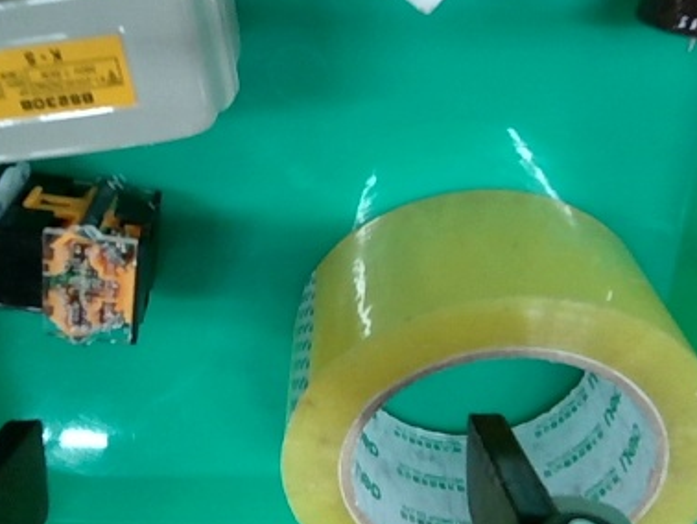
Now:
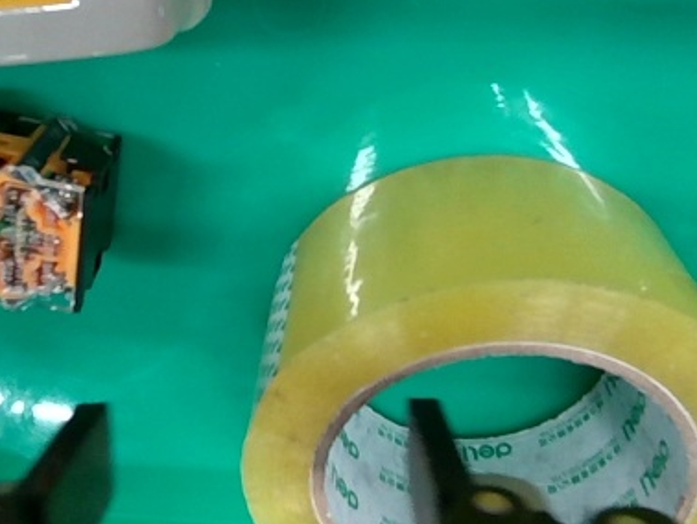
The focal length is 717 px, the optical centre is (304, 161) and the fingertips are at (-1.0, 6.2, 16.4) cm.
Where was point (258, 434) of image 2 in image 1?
[294, 438]
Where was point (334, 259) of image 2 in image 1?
[348, 286]
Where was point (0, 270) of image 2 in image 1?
[68, 312]
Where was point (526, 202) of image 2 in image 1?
[507, 229]
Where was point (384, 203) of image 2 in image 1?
[387, 236]
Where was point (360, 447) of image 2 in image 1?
[379, 446]
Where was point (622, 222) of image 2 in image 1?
[589, 241]
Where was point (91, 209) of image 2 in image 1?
[143, 257]
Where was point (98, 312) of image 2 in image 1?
[146, 342]
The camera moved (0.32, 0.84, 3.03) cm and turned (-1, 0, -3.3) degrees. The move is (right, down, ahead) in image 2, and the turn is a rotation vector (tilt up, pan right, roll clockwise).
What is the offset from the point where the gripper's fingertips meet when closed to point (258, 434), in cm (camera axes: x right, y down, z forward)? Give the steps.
In image 1: (294, 438)
Lens distortion: small
With the camera's turn undone = (294, 438) rotated by (1, 0, 3.3) degrees = (279, 423)
Shift in x = 279 - 258 = 21 px
Pixels from centre = 279 - 304 = -25 px
Depth = (focal length × move right - pixels from centre × move ahead) / shift = (717 × 0.32 - (-25) × 3.03) / 21 = (229.44 - (-75.75)) / 21 = 305.19 / 21 = 14.5 cm
Right of the camera = (x - centre x) × depth / focal length = (258 - 304) × 14.5 / 717 = -0.9 cm
Down from the camera = (y - centre y) × depth / focal length = (434 - 161) × 14.5 / 717 = 5.5 cm
Offset = (right, down, depth) - fingertips = (-0.9, 5.5, 14.5) - (-1.0, 6.2, 16.4) = (0.1, -0.7, -1.9) cm
If I closed now, would that point be between the fingertips? yes
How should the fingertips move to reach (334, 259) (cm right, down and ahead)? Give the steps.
In image 1: (348, 286)
Lens distortion: small
With the camera's turn undone = (348, 286) rotated by (1, 0, 3.3) degrees = (341, 275)
Shift in y = 275 - 259 = 16 px
Pixels from centre = 275 - 161 = 114 px
Depth = (focal length × move down - pixels from centre × move ahead) / shift = (717 × 0.84 - 114 × 3.03) / 16 = (602.28 - 345.42) / 16 = 256.86 / 16 = 16.1 cm
Right of the camera = (x - centre x) × depth / focal length = (334 - 304) × 16.1 / 717 = 0.7 cm
Down from the camera = (y - centre y) × depth / focal length = (259 - 161) × 16.1 / 717 = 2.2 cm
Offset = (right, down, depth) - fingertips = (0.7, 2.2, 16.1) - (-1.0, 6.2, 16.4) = (1.7, -4.0, -0.3) cm
If I closed now, would that point be between the fingertips? no
